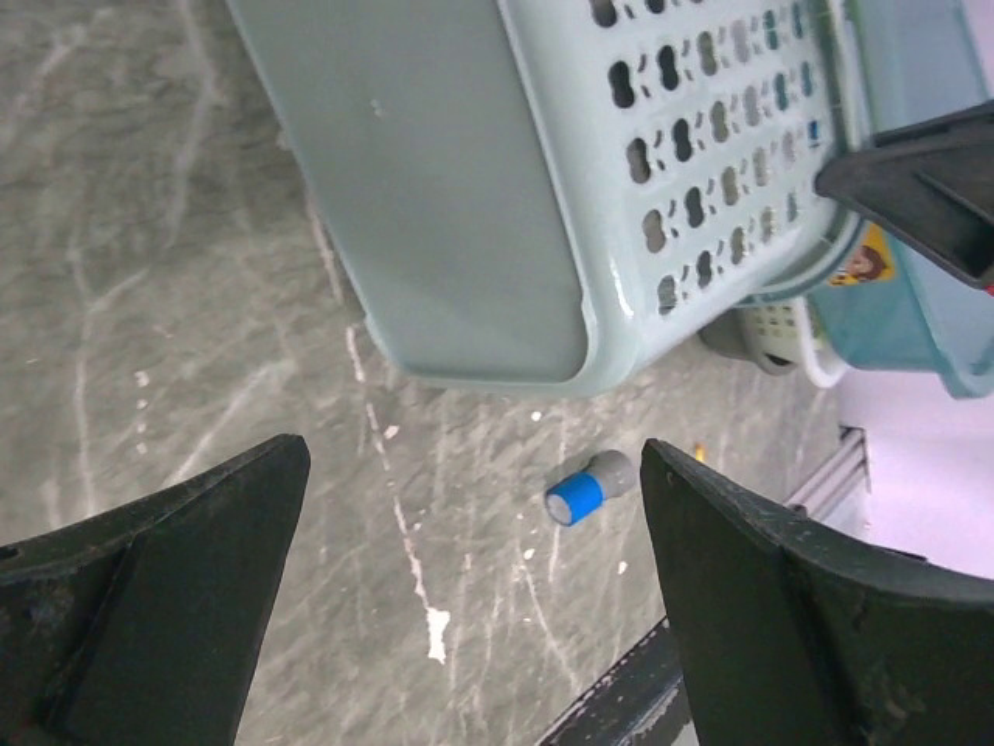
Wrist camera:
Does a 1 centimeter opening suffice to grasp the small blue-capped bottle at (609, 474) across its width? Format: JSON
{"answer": false}
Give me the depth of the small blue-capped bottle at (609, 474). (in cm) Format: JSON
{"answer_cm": 43.0}
